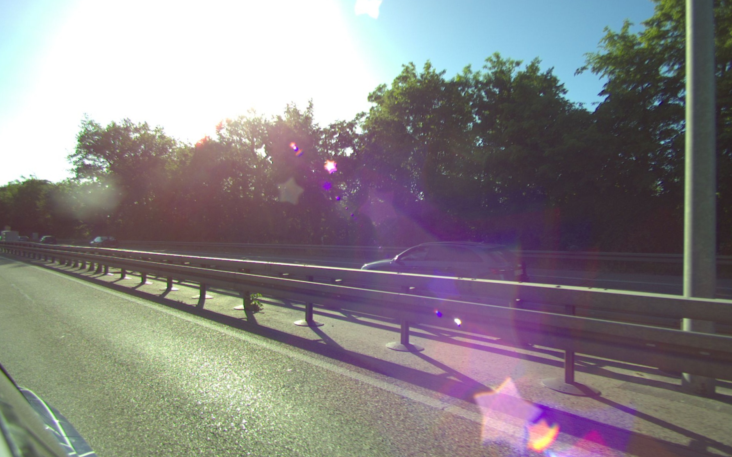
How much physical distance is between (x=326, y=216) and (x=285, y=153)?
20.2 feet

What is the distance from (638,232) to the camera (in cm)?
1706

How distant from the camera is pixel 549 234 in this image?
64.3ft

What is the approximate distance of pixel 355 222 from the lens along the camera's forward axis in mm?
29124

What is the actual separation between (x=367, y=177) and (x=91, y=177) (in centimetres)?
4696

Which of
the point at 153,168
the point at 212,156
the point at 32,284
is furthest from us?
the point at 153,168

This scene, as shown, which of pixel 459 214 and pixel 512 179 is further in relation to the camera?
pixel 459 214

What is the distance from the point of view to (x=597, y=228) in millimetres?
18121

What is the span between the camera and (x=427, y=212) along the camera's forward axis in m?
24.9

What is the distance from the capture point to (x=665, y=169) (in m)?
16.6

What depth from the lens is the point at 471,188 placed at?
2176 centimetres

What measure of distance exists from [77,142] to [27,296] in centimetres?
6049

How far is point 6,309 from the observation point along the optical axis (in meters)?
8.09

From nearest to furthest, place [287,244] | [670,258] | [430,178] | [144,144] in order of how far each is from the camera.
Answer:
[670,258], [430,178], [287,244], [144,144]

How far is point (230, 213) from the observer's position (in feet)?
129

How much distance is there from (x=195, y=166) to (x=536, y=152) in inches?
1375

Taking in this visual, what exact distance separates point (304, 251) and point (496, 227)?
44.6 feet

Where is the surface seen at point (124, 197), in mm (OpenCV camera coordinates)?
(-37754, -4624, 60606)

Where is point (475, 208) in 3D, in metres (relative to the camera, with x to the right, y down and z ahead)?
(6.26, -1.11, 22.28)

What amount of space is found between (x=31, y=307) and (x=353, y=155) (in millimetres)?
23274

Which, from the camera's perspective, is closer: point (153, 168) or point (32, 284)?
point (32, 284)

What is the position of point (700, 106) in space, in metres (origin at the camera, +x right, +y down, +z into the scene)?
(3.17, -1.12, 3.71)

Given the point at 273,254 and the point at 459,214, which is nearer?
the point at 459,214
